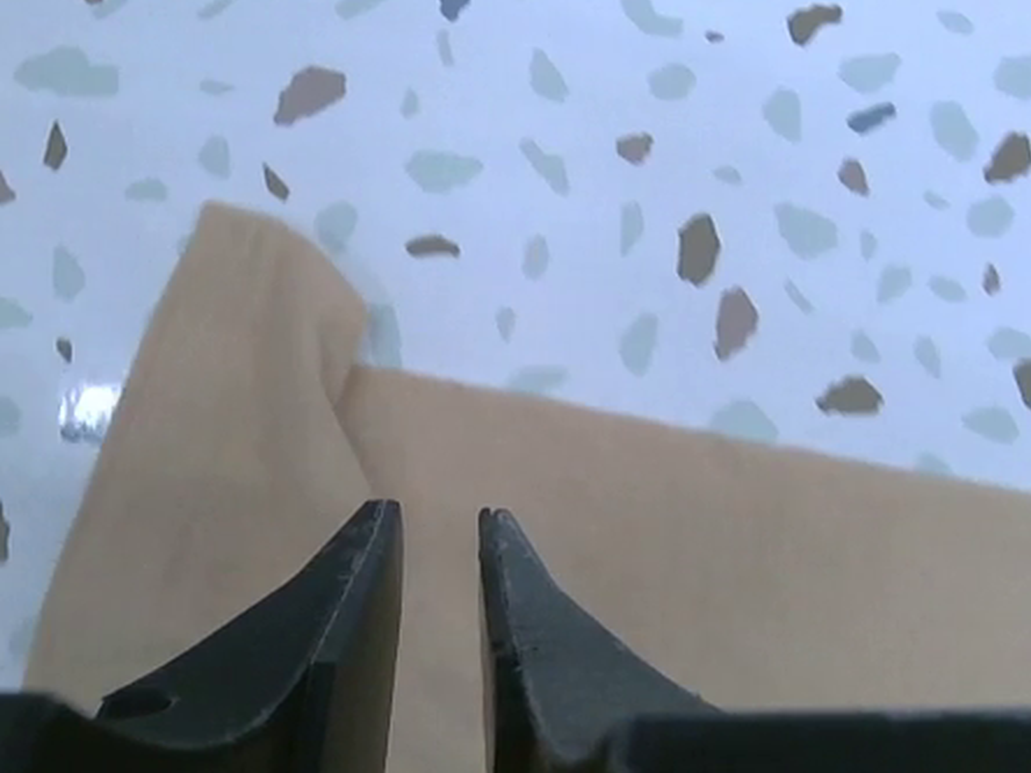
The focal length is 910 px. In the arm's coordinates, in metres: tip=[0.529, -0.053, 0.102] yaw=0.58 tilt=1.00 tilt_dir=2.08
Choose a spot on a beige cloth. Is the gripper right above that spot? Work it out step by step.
Beige cloth: at (776, 576)
Spot straight below the gripper: (415, 522)
Offset right in the picture ≈ 0.099 m
Offset up in the picture ≈ -0.015 m
Picture right, in the arm's axes = (cos(yaw), sin(yaw)) = (cos(0.58), sin(0.58)) = (0.836, 0.548)
Picture up, in the arm's axes = (-sin(yaw), cos(yaw)) = (-0.548, 0.836)
Move = offset right × picture right + offset up × picture up = 0.099 × (0.836, 0.548) + (-0.015) × (-0.548, 0.836) = (0.091, 0.042) m
New position = tip + move = (0.529, -0.053) + (0.091, 0.042) = (0.620, -0.011) m
Distance to move = √(0.091² + 0.042²) = 0.100 m
Lined up (within 0.02 m)? 0.100 ≥ 0.02, so no
